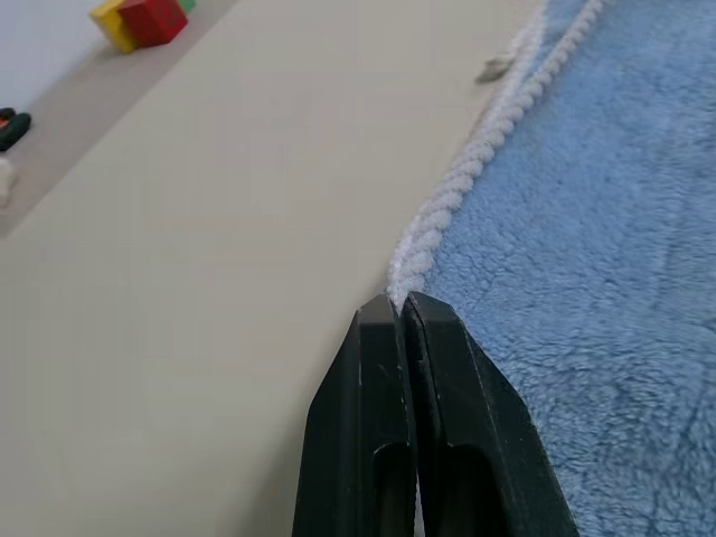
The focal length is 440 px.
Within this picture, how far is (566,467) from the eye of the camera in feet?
0.25

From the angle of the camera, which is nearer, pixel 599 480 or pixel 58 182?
pixel 599 480

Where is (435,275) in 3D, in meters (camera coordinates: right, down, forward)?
(0.019, 0.002, 0.107)

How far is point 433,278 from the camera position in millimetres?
107

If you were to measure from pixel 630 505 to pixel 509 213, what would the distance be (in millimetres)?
69

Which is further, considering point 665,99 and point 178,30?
point 178,30

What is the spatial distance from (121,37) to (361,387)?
50.5 cm

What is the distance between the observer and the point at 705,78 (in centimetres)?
12.6

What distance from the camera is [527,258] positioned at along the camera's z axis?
0.11 meters

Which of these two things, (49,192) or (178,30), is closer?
(49,192)

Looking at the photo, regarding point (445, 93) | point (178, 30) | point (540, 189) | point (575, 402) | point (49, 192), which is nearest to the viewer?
point (575, 402)

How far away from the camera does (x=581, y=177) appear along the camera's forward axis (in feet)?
0.38

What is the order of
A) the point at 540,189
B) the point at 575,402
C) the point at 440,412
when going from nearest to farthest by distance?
the point at 440,412, the point at 575,402, the point at 540,189

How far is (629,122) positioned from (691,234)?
0.140 feet

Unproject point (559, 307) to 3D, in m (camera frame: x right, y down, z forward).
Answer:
(0.045, 0.009, 0.096)

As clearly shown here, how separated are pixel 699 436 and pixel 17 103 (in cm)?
60.6

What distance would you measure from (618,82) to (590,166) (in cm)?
4.0

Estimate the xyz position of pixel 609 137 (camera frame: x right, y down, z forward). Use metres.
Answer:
(0.071, -0.037, 0.123)

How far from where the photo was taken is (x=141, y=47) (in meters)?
0.44

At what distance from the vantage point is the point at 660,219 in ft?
0.34

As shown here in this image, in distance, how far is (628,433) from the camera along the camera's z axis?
0.08 m

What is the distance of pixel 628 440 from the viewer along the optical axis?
7.6 cm

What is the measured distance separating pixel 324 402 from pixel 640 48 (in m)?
0.15
